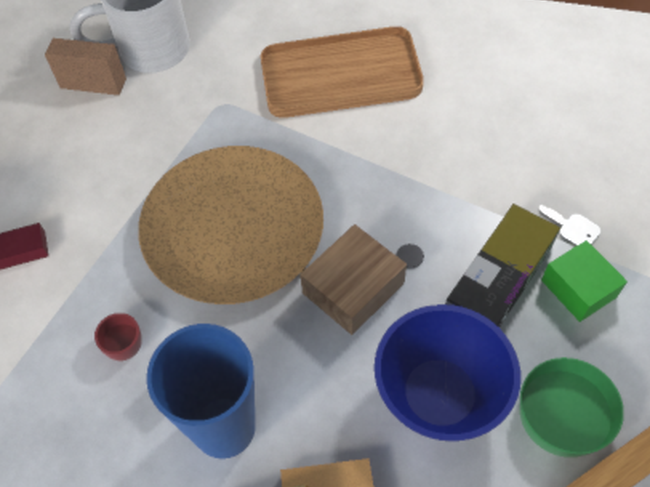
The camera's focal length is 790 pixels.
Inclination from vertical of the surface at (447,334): 25°
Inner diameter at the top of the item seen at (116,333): 0.030 m
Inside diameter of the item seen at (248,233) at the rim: 0.152 m
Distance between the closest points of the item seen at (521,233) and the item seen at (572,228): 0.012 m
